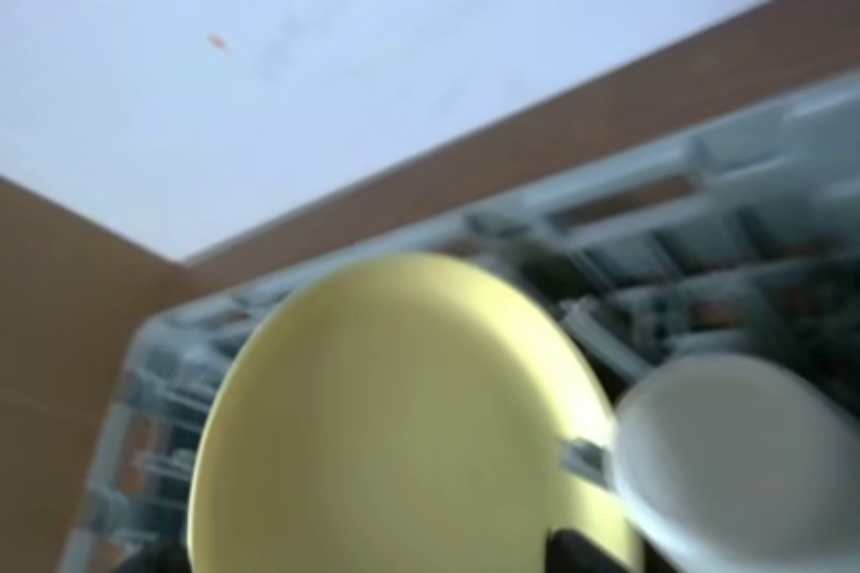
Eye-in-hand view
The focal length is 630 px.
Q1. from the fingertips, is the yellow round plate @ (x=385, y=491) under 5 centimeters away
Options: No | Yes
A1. No

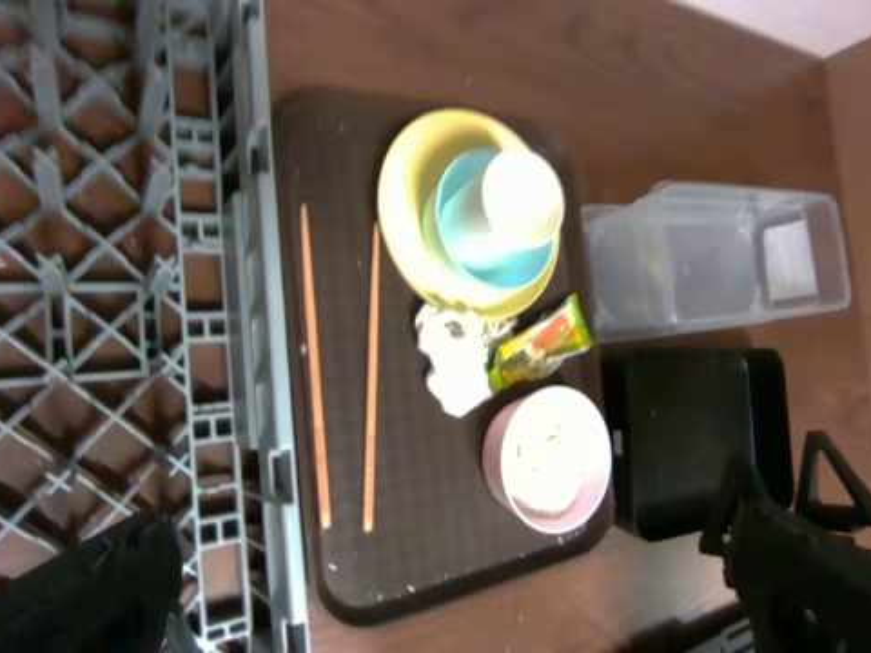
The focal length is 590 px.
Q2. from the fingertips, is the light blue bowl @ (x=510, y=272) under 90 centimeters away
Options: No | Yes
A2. Yes

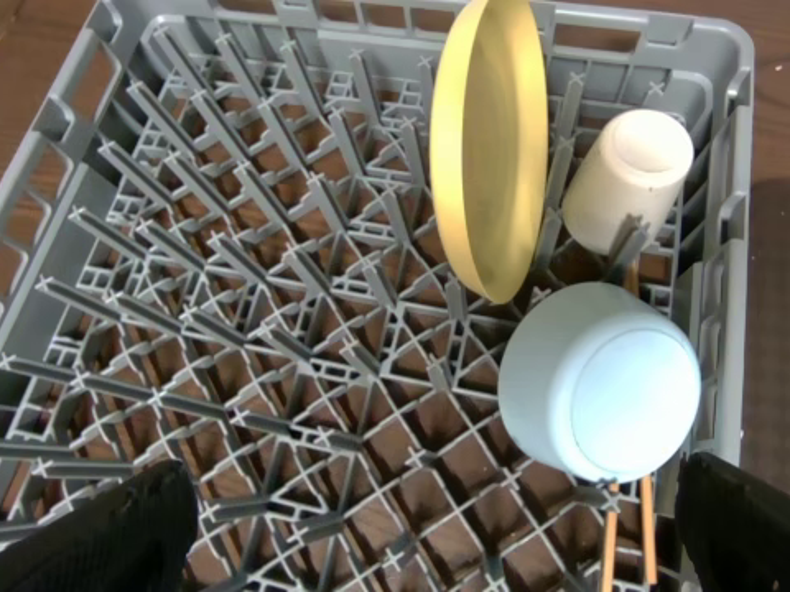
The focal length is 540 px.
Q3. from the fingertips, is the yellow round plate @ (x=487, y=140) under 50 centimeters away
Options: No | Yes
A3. Yes

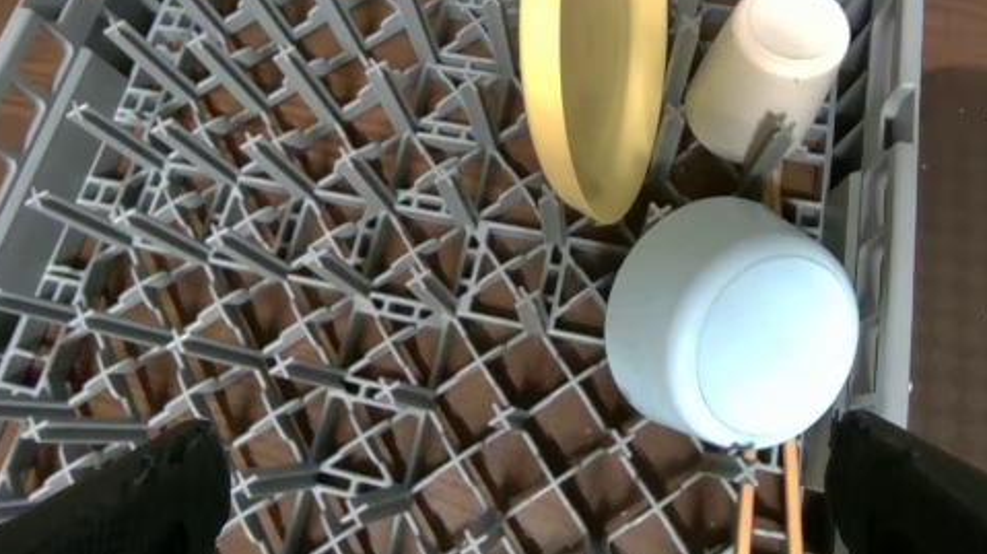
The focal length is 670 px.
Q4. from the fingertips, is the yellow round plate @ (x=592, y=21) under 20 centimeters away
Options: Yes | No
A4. No

